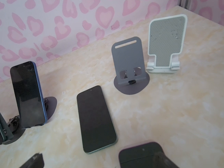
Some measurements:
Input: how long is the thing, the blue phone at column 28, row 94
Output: I make the blue phone at column 28, row 94 about 146 millimetres.
